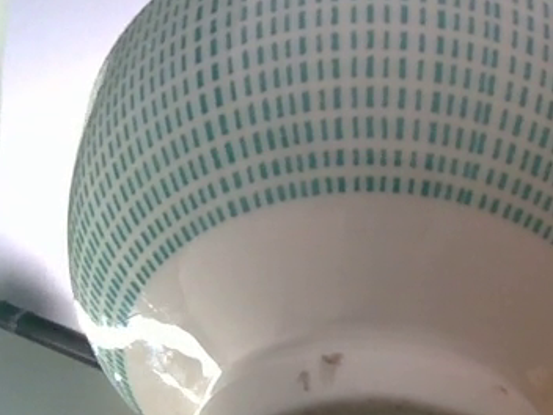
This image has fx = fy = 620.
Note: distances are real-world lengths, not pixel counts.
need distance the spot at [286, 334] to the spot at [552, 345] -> 3.7 cm
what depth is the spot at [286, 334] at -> 7.4 cm
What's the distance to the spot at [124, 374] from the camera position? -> 9.9 cm
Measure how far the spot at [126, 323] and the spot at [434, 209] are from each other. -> 4.9 cm
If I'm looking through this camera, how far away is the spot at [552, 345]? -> 7.9 cm
